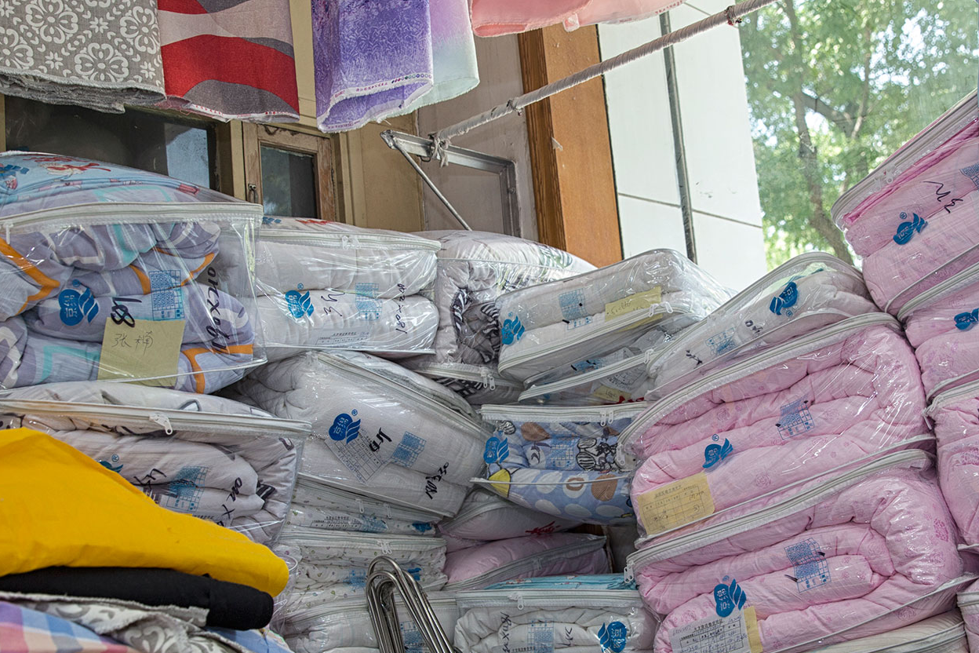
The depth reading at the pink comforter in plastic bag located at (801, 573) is 1.82m.
